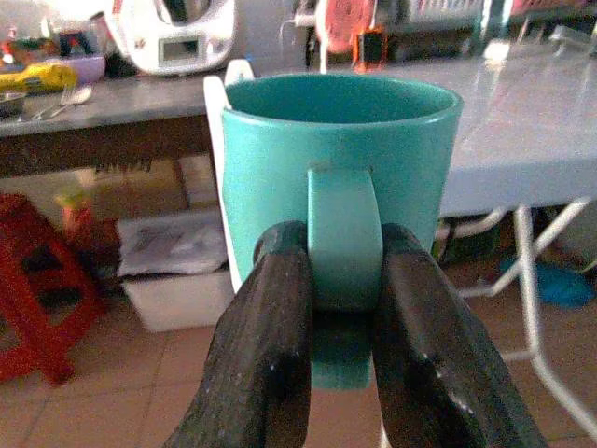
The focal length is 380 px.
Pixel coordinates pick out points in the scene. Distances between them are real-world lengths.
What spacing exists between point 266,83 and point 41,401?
3.971 feet

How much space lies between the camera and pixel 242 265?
0.411ft

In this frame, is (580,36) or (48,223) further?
(48,223)

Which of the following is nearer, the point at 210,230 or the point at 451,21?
the point at 451,21

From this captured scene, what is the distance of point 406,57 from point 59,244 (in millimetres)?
1098

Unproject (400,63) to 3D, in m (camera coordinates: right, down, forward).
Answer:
(0.233, -0.361, 0.879)

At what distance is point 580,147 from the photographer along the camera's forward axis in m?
0.316

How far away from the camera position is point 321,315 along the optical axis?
0.262ft

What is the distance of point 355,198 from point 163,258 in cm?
109.2

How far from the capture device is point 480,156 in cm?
31.6

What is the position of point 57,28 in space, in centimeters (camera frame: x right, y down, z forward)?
(-72.9, -57.4, 114.7)

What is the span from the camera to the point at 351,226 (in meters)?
0.078

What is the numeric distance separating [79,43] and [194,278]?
78.3cm

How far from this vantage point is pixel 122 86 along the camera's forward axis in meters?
0.937

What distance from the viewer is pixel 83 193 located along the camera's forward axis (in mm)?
1252

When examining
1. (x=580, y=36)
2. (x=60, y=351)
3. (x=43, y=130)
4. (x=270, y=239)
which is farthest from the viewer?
(x=60, y=351)

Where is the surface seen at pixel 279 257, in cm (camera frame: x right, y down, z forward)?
(-0.4, 0.7, 7.6)

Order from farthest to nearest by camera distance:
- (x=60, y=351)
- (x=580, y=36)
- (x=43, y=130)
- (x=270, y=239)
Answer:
(x=60, y=351) > (x=580, y=36) > (x=43, y=130) > (x=270, y=239)

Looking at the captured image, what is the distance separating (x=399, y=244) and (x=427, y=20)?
3.407ft

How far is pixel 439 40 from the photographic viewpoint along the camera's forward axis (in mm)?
884

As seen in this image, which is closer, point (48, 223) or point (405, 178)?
point (405, 178)

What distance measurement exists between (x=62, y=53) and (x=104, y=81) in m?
0.203

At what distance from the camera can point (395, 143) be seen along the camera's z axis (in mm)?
92
